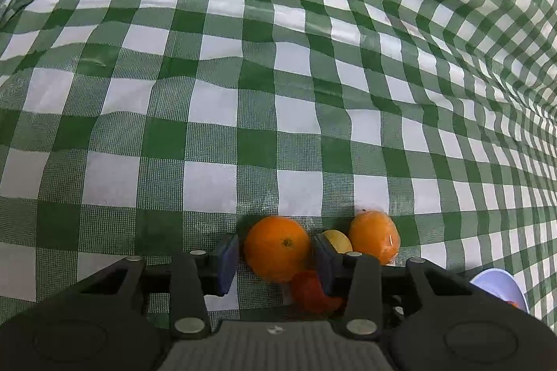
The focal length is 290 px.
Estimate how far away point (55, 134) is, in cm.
14.3
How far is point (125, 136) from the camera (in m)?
0.161
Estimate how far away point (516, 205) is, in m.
0.296
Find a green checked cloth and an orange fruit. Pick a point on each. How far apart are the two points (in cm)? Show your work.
Green checked cloth: at (205, 71), depth ~ 20.0 cm
Orange fruit: at (277, 247), depth ~ 15.1 cm
Difference across the image ~ 12.4 cm
Depth difference = 20.0 - 15.1 = 4.9 cm
Distance = sqrt(difference across the image**2 + depth difference**2) = sqrt(12.4**2 + 4.9**2) = 13.3 cm
